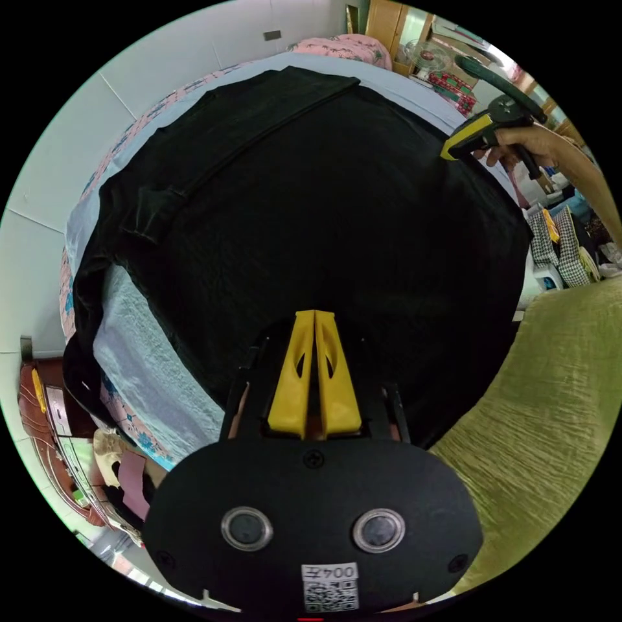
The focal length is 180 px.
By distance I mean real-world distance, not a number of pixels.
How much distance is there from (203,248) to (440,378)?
1.414 feet

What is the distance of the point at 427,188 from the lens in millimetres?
250

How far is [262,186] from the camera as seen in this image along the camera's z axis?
250 millimetres

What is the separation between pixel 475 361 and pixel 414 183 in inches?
13.48

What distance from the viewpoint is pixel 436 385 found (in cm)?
24.3

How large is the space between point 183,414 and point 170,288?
21.4 cm

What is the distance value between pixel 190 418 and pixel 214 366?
121 millimetres

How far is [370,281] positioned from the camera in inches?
9.66

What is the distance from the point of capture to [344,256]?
24.7cm

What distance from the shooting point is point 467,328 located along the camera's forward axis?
24.6cm

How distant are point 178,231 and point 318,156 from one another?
278 millimetres

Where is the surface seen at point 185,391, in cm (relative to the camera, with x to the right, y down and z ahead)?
(-21.2, 12.3, 24.7)

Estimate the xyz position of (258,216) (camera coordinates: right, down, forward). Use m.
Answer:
(-0.083, -0.154, 0.248)

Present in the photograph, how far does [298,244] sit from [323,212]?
0.213ft

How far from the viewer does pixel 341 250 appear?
24.7 cm

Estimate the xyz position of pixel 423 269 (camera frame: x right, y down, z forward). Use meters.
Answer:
(0.169, -0.073, 0.246)

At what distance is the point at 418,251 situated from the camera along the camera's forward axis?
9.73 inches

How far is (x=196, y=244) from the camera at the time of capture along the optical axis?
9.68 inches
